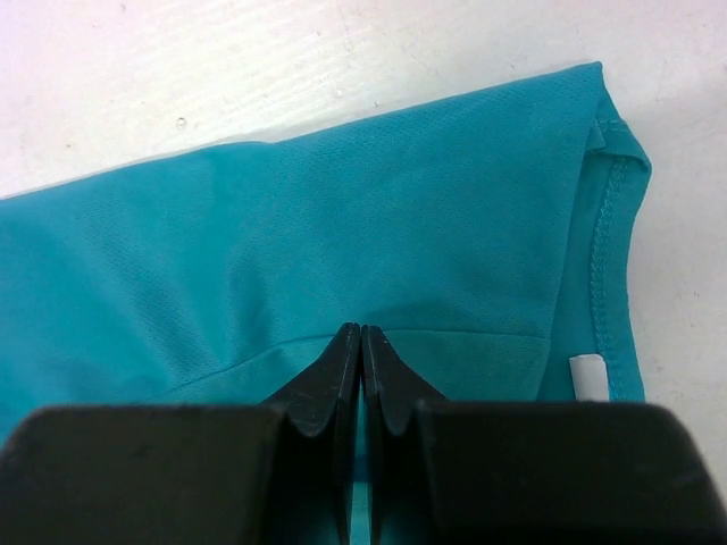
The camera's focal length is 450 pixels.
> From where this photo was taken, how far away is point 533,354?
It's 15.6 cm away.
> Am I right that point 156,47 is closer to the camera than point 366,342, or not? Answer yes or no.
No
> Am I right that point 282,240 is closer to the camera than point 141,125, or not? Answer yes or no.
Yes
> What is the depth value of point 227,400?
Close to 17.0 cm.
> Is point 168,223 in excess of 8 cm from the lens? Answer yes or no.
Yes
